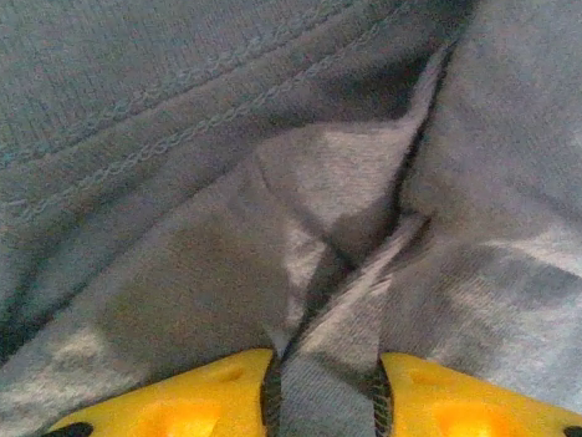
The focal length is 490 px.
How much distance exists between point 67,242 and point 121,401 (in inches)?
1.06

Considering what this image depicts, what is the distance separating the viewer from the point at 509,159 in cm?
7.9

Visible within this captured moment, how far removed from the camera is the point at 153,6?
0.241 ft

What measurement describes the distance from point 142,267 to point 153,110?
25 mm

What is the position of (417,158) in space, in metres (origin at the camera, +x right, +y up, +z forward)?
(0.021, 0.010, 0.079)

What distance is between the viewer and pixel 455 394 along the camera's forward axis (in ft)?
0.240

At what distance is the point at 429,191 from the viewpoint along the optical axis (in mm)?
80

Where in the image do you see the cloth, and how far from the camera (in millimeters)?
[345,268], 88 millimeters

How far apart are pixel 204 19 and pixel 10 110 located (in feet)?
0.106

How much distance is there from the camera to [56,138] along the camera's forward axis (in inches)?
3.08

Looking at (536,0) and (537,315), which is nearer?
(536,0)

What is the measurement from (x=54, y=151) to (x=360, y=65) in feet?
0.167

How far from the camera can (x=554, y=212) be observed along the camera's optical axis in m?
0.083

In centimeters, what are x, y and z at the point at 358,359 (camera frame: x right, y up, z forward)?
(1.3, -2.7, 9.4)

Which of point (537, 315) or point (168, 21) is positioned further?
point (537, 315)

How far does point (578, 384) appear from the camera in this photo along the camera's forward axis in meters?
0.106

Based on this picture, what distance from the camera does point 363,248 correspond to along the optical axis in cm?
8.6
